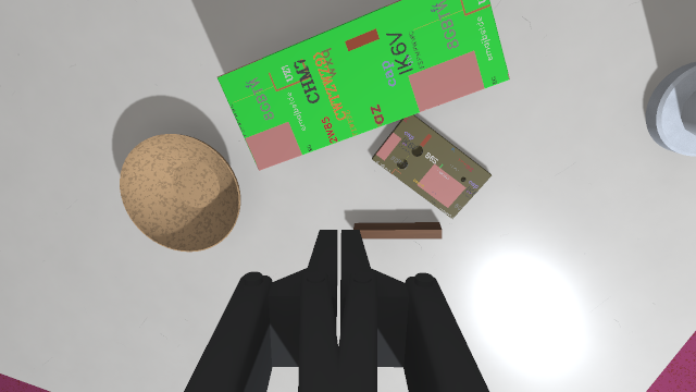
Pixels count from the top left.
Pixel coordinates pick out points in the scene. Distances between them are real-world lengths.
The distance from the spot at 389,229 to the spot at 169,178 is 26.0 cm.
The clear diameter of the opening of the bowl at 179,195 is 13.0 cm.
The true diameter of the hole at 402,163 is 1.2 cm.
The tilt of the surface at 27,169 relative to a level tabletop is 0 degrees.
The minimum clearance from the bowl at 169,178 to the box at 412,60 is 4.7 cm.
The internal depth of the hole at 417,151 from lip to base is 0.8 cm.
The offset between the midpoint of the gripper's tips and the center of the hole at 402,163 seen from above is 5.5 cm.
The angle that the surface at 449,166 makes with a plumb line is 90 degrees.
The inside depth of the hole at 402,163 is 0.6 cm.
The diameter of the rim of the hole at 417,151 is 1.2 cm.
